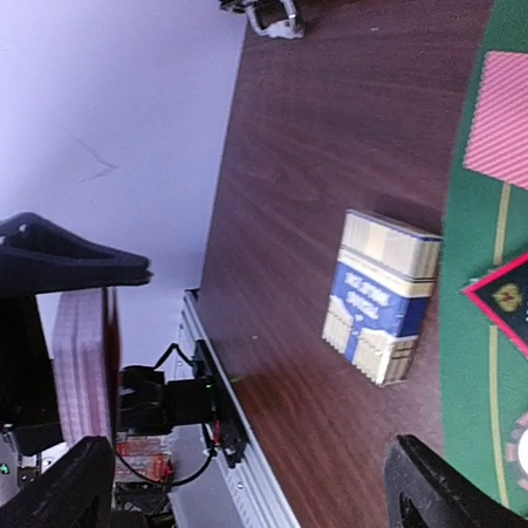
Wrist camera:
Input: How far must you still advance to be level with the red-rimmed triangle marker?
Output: 58 mm
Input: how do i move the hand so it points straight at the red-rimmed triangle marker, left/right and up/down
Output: right: 116 mm, then up: 14 mm
